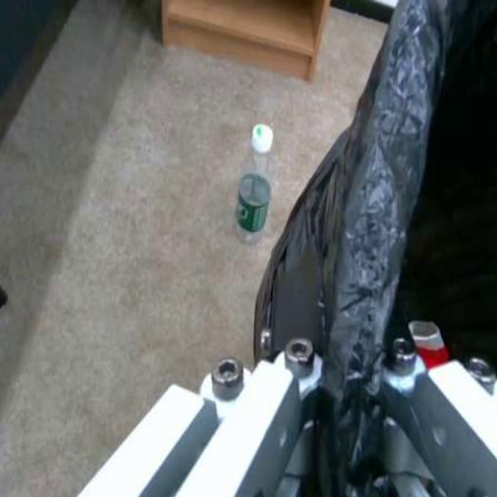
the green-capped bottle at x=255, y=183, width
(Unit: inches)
Around 2.1 inches across.
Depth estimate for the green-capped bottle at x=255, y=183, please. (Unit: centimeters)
That's 60.7 centimeters.
